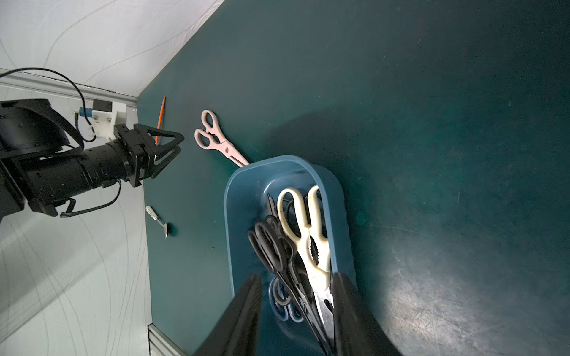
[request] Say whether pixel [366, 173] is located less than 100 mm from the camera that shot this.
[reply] no
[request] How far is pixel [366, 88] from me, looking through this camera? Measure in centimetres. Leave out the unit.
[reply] 23
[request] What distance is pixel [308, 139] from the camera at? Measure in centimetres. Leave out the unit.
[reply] 27
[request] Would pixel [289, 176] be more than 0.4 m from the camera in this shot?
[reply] no
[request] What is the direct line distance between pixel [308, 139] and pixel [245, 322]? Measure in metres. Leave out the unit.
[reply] 0.23
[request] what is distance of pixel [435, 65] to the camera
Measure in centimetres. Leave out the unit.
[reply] 19
